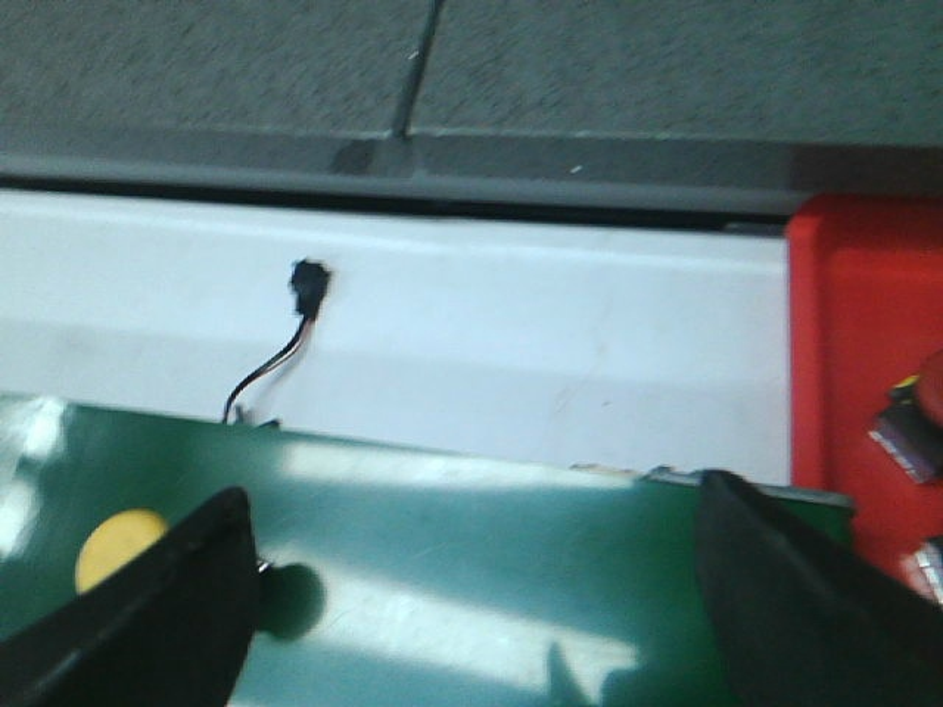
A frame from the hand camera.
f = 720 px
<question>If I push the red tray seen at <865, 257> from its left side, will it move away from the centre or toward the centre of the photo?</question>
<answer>Away from the centre.</answer>
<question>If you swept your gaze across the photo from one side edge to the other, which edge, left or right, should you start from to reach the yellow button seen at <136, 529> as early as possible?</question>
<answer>Left.</answer>
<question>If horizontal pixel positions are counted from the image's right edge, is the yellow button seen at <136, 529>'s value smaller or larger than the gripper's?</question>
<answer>Larger.</answer>
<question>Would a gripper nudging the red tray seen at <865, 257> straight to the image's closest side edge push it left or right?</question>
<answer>Right.</answer>
